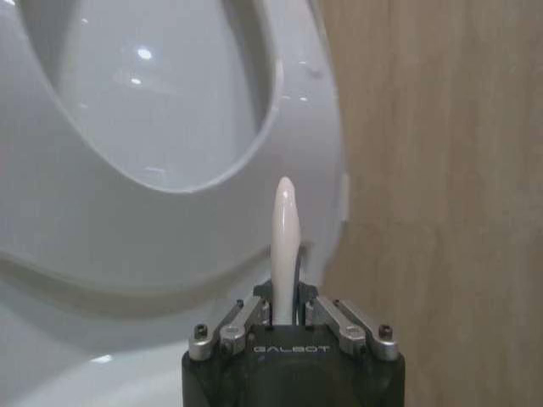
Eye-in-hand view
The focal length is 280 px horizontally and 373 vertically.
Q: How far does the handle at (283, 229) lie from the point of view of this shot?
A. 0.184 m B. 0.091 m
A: A
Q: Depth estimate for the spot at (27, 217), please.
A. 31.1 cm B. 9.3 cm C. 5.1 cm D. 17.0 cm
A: D
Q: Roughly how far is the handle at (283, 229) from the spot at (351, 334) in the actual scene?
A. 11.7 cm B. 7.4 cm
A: B
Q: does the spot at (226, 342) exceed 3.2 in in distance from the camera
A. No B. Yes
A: B
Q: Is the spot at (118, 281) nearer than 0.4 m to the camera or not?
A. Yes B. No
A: A
